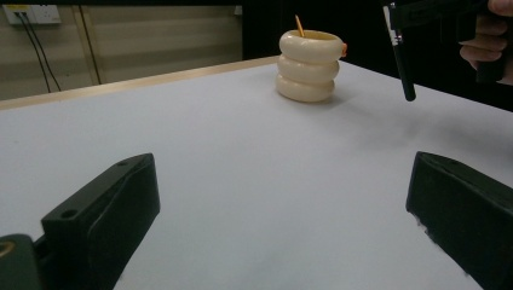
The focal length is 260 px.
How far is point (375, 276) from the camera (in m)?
0.19
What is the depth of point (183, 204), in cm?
22.9
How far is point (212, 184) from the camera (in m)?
0.25
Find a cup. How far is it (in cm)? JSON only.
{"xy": [306, 67], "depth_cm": 39.9}
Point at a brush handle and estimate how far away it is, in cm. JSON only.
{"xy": [403, 69], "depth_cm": 30.9}
